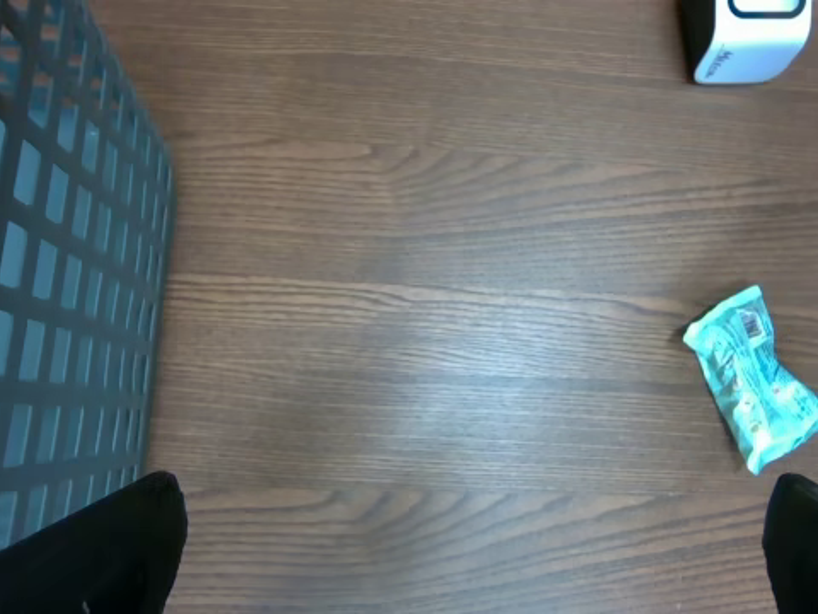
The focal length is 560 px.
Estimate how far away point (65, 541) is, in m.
0.07
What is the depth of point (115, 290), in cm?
32.7
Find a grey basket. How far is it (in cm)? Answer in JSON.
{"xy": [45, 162], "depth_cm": 24.5}
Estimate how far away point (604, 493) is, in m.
0.44
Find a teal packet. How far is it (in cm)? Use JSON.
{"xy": [776, 415], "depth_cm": 43.9}
